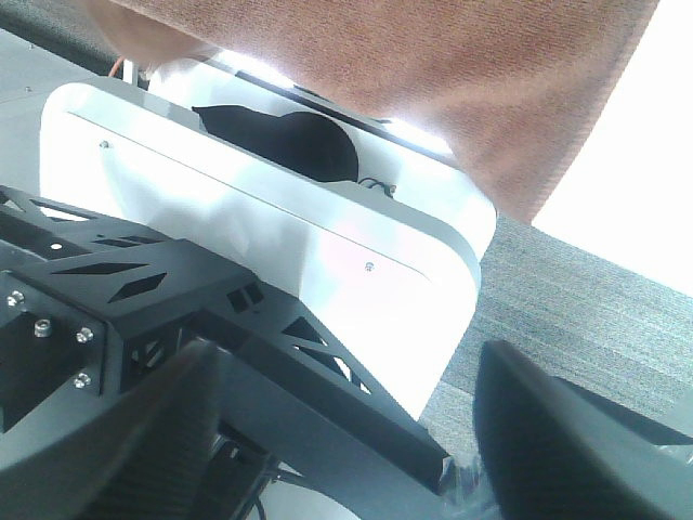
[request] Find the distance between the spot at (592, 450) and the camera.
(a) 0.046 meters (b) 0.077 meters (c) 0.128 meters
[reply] b
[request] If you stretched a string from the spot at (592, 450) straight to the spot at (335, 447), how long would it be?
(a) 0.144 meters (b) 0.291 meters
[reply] b
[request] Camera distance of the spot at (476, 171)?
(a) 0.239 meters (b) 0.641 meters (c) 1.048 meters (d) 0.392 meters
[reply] a
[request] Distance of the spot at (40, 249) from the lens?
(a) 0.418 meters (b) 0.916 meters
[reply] a
